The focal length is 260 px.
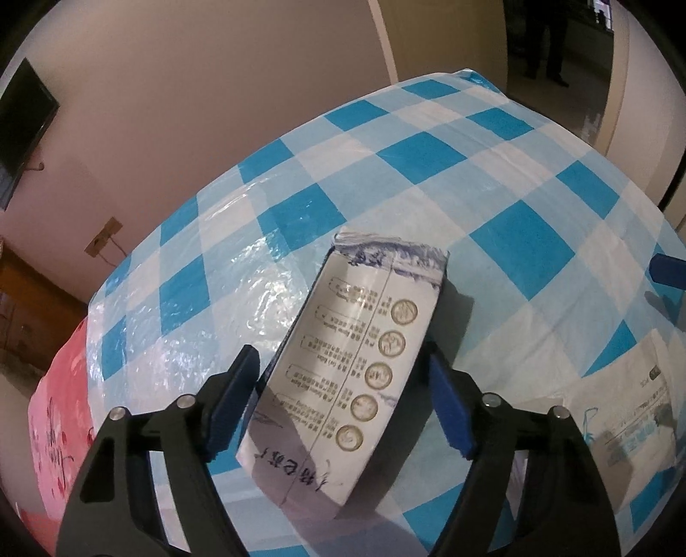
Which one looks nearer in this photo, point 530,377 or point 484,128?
point 530,377

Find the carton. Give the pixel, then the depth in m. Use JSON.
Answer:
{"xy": [358, 364], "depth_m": 0.098}

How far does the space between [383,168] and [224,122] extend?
115.0cm

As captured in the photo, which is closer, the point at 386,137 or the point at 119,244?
the point at 386,137

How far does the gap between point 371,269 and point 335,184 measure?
0.111 m

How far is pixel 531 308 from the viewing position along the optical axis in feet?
0.379

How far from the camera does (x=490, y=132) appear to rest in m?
0.191

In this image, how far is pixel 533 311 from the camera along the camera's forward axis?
0.114m

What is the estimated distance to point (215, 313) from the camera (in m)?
0.169

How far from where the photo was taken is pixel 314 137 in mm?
248

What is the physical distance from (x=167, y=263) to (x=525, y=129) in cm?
38.3

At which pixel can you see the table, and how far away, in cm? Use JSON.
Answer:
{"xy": [428, 171], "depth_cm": 18.2}

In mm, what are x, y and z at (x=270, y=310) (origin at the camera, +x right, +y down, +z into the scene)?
(-42, 19, 158)

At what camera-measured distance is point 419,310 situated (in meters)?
0.103

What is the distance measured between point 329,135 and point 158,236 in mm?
218

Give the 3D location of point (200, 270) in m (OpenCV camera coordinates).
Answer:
(-0.113, -0.007, 0.194)

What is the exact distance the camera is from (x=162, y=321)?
0.181 m

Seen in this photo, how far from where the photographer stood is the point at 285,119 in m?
1.090

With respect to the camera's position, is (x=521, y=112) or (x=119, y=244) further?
(x=119, y=244)
